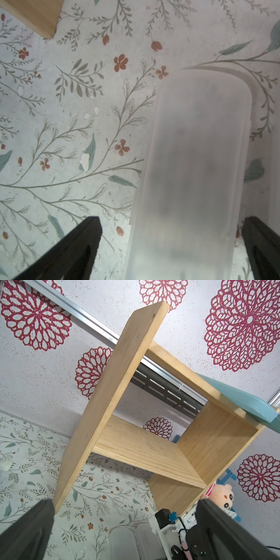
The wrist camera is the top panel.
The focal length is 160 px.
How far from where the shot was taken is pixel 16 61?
8.64 inches

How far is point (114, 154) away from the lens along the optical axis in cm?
15.7

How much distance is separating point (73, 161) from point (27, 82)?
0.108 metres

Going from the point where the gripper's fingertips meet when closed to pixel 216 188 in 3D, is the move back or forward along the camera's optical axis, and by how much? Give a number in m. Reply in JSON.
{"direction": "forward", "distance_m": 0.025}

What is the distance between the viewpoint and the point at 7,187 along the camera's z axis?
0.663ft

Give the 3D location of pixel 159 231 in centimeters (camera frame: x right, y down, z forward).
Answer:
(1.7, 7.3, 13.4)

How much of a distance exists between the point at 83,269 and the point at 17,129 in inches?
6.75

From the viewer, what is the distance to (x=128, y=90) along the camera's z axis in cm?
15.8

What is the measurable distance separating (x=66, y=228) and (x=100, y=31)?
189 mm

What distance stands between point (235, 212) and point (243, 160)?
0.039m

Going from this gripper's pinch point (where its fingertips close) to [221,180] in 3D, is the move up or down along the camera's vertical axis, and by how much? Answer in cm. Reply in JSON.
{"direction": "up", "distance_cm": 1.8}

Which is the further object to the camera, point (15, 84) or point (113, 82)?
point (15, 84)

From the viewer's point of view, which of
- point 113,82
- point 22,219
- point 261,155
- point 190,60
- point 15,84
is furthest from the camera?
point 15,84

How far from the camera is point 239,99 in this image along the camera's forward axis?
117 millimetres

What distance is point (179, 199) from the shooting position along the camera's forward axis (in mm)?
129

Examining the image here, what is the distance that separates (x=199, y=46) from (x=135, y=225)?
161 millimetres

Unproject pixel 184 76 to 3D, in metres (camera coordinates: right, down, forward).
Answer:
(0.041, -0.055, 0.137)

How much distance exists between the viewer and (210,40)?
13.1 centimetres

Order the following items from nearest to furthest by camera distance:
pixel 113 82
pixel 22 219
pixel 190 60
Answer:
pixel 190 60 < pixel 113 82 < pixel 22 219

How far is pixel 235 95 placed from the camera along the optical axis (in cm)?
11.8

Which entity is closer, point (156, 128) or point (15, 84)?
point (156, 128)

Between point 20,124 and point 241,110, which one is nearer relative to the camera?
point 241,110

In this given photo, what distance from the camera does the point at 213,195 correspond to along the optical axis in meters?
0.119

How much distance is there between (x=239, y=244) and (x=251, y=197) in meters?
0.035

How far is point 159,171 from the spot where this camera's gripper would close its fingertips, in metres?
0.050

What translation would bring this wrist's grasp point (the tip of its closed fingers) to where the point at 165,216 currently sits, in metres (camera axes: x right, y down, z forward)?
(0.003, 0.012, 0.039)

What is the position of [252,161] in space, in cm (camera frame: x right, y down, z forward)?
(8.9, 1.6, 10.9)
